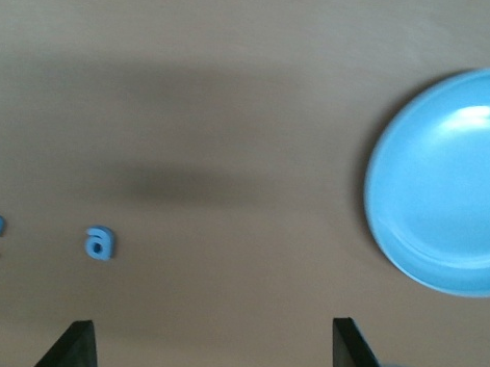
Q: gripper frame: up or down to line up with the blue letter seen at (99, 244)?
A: Shift down.
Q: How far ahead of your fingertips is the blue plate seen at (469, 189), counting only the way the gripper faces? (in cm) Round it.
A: 19 centimeters or so.
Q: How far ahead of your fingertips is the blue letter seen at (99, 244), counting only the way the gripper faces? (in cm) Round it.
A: 24 centimeters or so.
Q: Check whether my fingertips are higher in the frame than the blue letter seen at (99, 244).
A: No.
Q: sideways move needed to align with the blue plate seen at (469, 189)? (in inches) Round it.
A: Approximately 8 inches right.
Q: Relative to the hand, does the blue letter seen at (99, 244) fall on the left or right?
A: Left, that's it.
